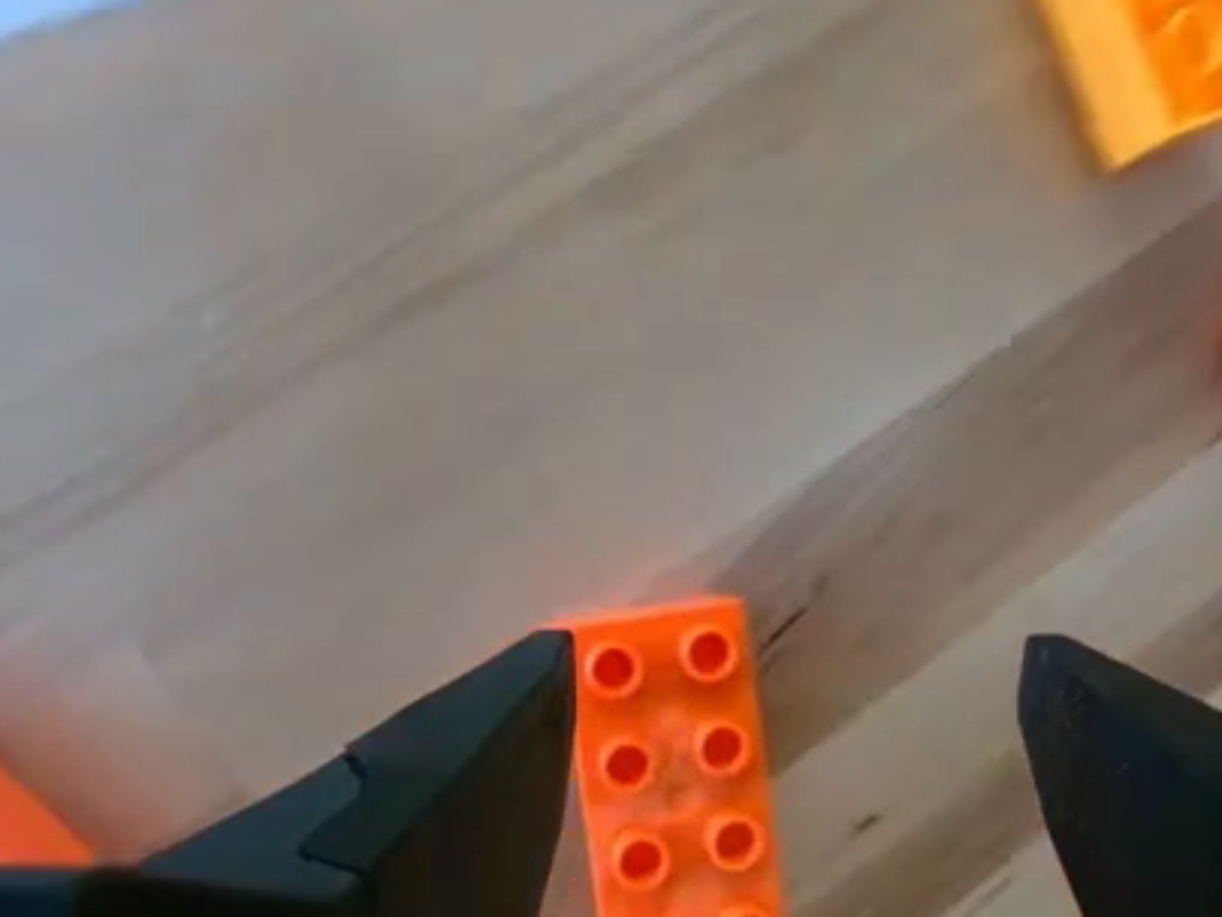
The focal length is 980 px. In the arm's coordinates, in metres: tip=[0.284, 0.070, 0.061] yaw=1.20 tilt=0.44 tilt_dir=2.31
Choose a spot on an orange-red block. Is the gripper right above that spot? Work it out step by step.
Orange-red block: pixel (671, 758)
Where the gripper would land: (728, 644)
Offset right in the picture ≈ -0.009 m
Offset up in the picture ≈ -0.019 m
Picture right, in the arm's axes = (cos(yaw), sin(yaw)) = (cos(1.20), sin(1.20)) = (0.362, 0.932)
Picture up, in the arm's axes = (-sin(yaw), cos(yaw)) = (-0.932, 0.362)
Move = offset right × picture right + offset up × picture up = -0.009 × (0.362, 0.932) + (-0.019) × (-0.932, 0.362) = (0.014, -0.015) m
New position = tip + move = (0.284, 0.070) + (0.014, -0.015) = (0.298, 0.055) m
Distance to move = √(0.014² + (-0.015)²) = 0.021 m
Lined up (within 0.02 m)? 0.021 ≥ 0.02, so no
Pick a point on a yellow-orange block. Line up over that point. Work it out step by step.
Yellow-orange block: pixel (1166, 25)
Where the gripper would land: (728, 644)
Offset right in the picture ≈ 0.087 m
Offset up in the picture ≈ 0.115 m
Picture right, in the arm's axes = (cos(yaw), sin(yaw)) = (cos(1.20), sin(1.20)) = (0.362, 0.932)
Picture up, in the arm's axes = (-sin(yaw), cos(yaw)) = (-0.932, 0.362)
Move = offset right × picture right + offset up × picture up = 0.087 × (0.362, 0.932) + 0.115 × (-0.932, 0.362) = (-0.076, 0.123) m
New position = tip + move = (0.284, 0.070) + (-0.076, 0.123) = (0.208, 0.193) m
Distance to move = √((-0.076)² + 0.123²) = 0.145 m
Lined up to begin with (within 0.02 m)? 0.145 ≥ 0.02, so no
